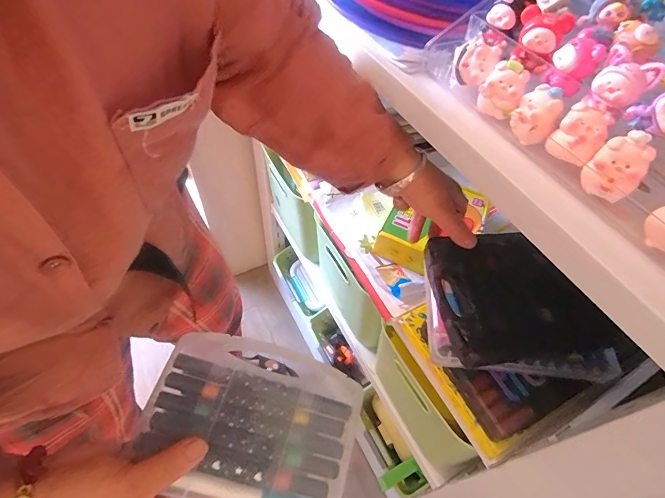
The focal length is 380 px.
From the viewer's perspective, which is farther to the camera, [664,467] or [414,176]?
[414,176]

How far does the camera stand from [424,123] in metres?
0.299

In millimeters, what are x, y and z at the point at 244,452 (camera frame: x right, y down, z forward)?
(-65, 154, 291)

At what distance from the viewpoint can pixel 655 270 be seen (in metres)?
0.203

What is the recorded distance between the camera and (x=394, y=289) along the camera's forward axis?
485mm

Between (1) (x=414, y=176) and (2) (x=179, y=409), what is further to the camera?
(1) (x=414, y=176)

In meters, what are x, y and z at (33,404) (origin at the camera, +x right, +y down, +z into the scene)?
(-0.262, 0.138, 0.351)

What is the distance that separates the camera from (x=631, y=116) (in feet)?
0.736

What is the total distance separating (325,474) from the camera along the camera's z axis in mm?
296

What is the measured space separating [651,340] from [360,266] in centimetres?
34.1

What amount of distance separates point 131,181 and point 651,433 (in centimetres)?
35.3

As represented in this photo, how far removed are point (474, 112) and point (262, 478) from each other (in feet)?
1.055

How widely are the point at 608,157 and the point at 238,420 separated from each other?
0.313m

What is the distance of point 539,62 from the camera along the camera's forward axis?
26.8 cm

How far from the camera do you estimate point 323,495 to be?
11.44 inches

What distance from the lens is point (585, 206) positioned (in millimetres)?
232

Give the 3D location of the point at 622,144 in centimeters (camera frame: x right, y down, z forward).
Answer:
(16.6, -6.0, 20.5)

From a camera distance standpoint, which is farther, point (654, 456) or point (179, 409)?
point (179, 409)

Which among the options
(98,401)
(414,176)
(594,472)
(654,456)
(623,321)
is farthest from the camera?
(98,401)

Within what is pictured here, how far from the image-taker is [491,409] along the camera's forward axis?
1.202 ft

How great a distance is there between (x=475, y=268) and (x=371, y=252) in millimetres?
161

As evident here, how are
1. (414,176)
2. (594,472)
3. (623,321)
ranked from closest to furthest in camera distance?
1. (623,321)
2. (594,472)
3. (414,176)

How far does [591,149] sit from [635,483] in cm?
22.4
